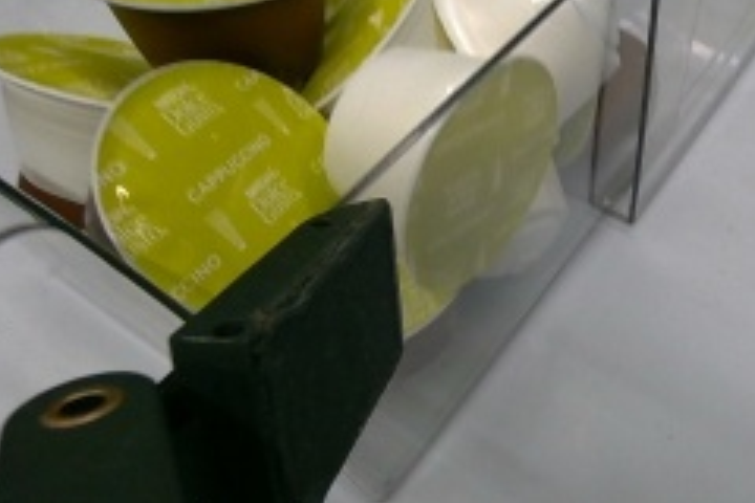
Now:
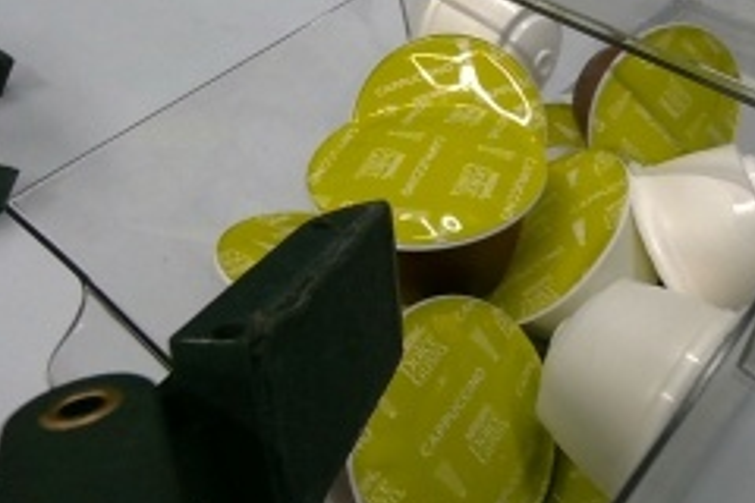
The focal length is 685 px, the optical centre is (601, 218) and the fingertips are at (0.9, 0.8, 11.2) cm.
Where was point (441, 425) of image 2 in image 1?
[214, 177]
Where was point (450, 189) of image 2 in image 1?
out of view
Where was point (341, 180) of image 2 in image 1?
out of view
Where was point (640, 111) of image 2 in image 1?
out of view
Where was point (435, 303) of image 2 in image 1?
[209, 66]
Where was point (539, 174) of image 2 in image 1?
out of view
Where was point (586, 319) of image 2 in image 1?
[362, 77]
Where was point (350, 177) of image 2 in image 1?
out of view
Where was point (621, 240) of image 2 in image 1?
[414, 19]
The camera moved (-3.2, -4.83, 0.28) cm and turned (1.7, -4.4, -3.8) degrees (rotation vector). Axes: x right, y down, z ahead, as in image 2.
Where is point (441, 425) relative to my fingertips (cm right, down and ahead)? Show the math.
In image 1: (214, 177)
Lens distortion: small
With the camera's turn undone = (214, 177) rotated by (-1.7, 4.4, 3.8) degrees = (284, 176)
Parallax in y = 176 − 425 = -249 px
Pixels from centre = 176 − 218 = -42 px
Depth = (focal length × move down − pixels from centre × move ahead) ÷ parallax = (685 × (-4.83) − (-42) × 0.28) ÷ (-249) = (-3308.55 − (-11.76)) ÷ (-249) = -3296.79 ÷ (-249) = 13.2 cm
Right of the camera = (x − centre x) × depth ÷ focal length = (441 − 601) × 13.2 ÷ 685 = -3.1 cm
Down from the camera = (y − centre y) × depth ÷ focal length = (425 − 218) × 13.2 ÷ 685 = 4.0 cm
Offset = (right, down, depth) − fingertips = (-3.1, 4.0, 13.2) − (0.9, 0.8, 11.2) = (-4.0, 3.2, 2.0) cm
Is that point where the fingertips would close? no
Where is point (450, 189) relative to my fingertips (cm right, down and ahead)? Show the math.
In image 1: out of view, so can't triangulate
Estimated depth ≈ 14.9 cm
Right of the camera = (x − centre x) × depth ÷ focal length = (450 − 601) × 14.9 ÷ 685 = -3.3 cm
Down from the camera = (y − centre y) × depth ÷ focal length = (189 − 218) × 14.9 ÷ 685 = -0.6 cm
Offset = (right, down, depth) − fingertips = (-3.3, -0.6, 14.9) − (0.9, 0.8, 11.2) = (-4.2, -1.4, 3.7) cm
Is that point where the fingertips would close? no
